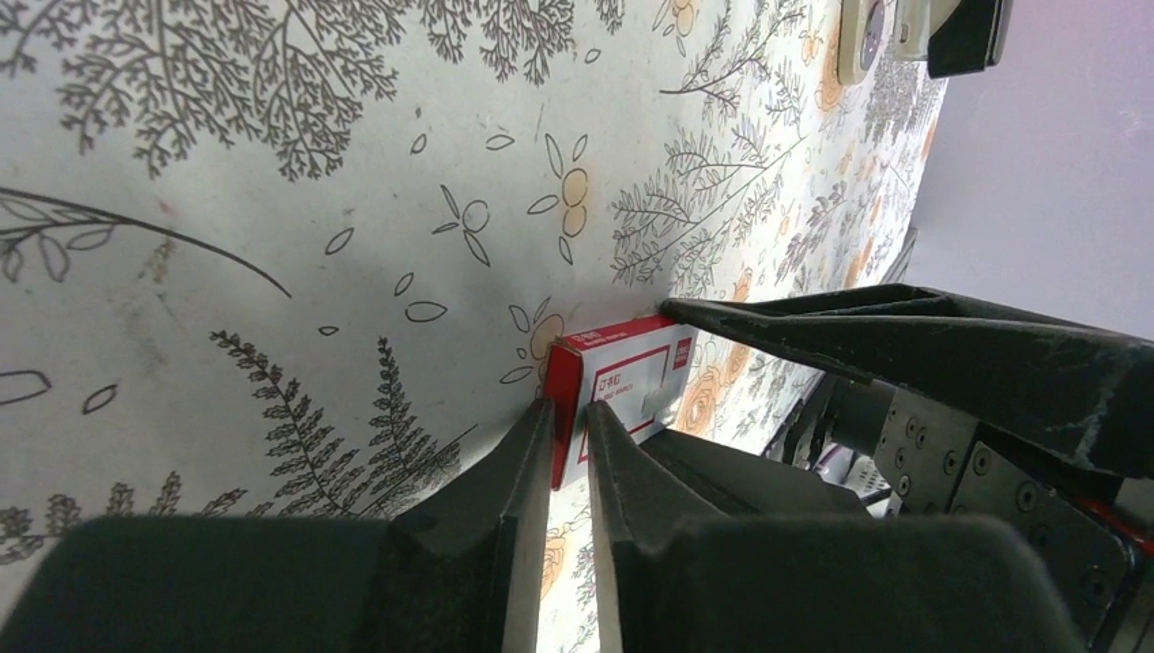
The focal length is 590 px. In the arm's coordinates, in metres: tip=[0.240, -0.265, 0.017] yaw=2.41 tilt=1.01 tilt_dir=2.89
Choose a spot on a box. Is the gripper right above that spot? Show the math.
Box: at (618, 363)
Where the gripper would land: (571, 406)
Error right in the image ≈ 0.019 m
Error up in the image ≈ 0.005 m
Image right, in the arm's axes = (cos(yaw), sin(yaw)) = (cos(2.41), sin(2.41)) = (-0.744, 0.668)
Image up, in the arm's axes = (-sin(yaw), cos(yaw)) = (-0.668, -0.744)
Move = error right × image right + error up × image up = 0.019 × (-0.744, 0.668) + 0.005 × (-0.668, -0.744) = (-0.017, 0.009) m
New position = tip + move = (0.240, -0.265) + (-0.017, 0.009) = (0.223, -0.256) m
Distance to move = √((-0.017)² + 0.009²) = 0.019 m
Lined up (within 0.02 m)? 0.019 < 0.02, so yes
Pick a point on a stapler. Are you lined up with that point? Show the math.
Stapler: at (947, 34)
Where the gripper would land: (571, 406)
Error right in the image ≈ 0.204 m
Error up in the image ≈ 0.086 m
Image right, in the arm's axes = (cos(yaw), sin(yaw)) = (cos(2.41), sin(2.41)) = (-0.744, 0.668)
Image up, in the arm's axes = (-sin(yaw), cos(yaw)) = (-0.668, -0.744)
Move = error right × image right + error up × image up = 0.204 × (-0.744, 0.668) + 0.086 × (-0.668, -0.744) = (-0.209, 0.072) m
New position = tip + move = (0.240, -0.265) + (-0.209, 0.072) = (0.031, -0.193) m
Distance to move = √((-0.209)² + 0.072²) = 0.221 m
Lined up (within 0.02 m)? 0.221 ≥ 0.02, so no
